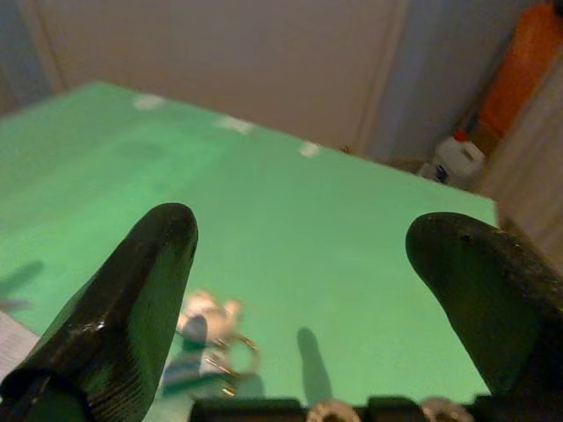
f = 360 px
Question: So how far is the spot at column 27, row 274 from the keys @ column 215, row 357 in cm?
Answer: 16.7 cm.

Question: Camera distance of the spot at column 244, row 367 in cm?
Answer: 24.0 cm.

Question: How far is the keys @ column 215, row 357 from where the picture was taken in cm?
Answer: 23.2 cm.

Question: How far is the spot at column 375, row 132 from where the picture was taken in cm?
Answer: 110.0 cm.

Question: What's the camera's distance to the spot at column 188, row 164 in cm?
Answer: 40.8 cm.

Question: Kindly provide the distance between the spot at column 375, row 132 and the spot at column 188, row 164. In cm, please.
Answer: 81.8 cm.

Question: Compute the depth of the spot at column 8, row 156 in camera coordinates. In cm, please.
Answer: 38.7 cm.

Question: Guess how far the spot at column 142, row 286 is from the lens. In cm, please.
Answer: 6.6 cm.

